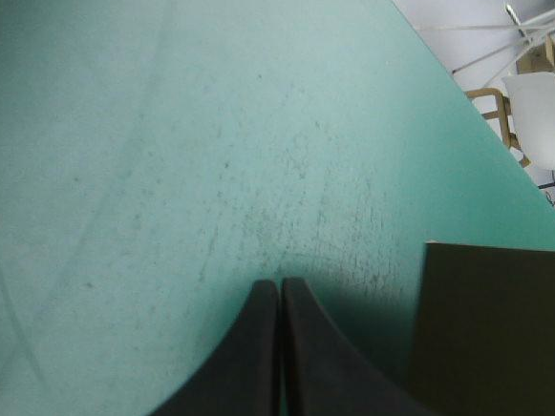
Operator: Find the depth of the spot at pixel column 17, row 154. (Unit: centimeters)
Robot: 21.6
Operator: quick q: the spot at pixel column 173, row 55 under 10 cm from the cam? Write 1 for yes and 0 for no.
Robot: 0
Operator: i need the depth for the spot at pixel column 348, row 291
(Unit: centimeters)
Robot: 37.1
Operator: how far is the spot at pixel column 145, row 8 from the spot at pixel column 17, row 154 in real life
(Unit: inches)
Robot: 5.1
